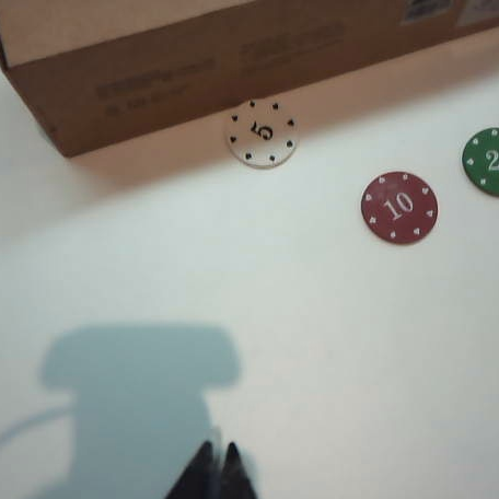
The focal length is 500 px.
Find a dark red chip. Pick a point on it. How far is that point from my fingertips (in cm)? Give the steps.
Where the fingertips would meet: pixel (216, 462), depth ≈ 9.5 cm
Dark red chip: pixel (401, 207), depth ≈ 25.6 cm
Ahead = object depth - fingertip depth = 25.6 - 9.5 = 16.1 cm
Right of the fingertips ≈ 7.9 cm
Down from the fingertips ≈ -6.7 cm
Straight-line distance = sqrt(ahead^2 + right^2 + down^2) = sqrt(16.1^2 + 7.9^2 + (-6.7)^2) = 19.1 cm
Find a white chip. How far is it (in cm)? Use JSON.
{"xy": [260, 134], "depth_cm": 26.0}
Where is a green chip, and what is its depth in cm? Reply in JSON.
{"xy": [498, 163], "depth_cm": 26.4}
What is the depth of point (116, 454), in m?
0.221
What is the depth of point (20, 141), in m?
0.256
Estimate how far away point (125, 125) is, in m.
0.242
